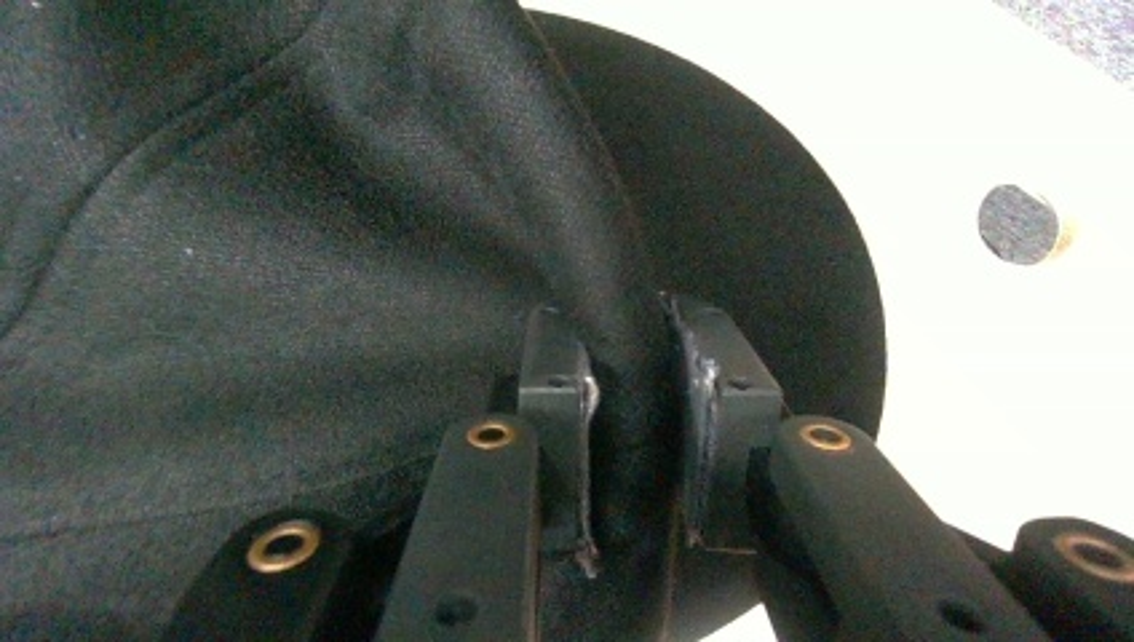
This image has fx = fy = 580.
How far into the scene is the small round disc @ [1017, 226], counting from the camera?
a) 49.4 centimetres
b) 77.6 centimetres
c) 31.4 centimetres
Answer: c
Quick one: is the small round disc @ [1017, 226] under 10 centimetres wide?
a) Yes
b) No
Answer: a
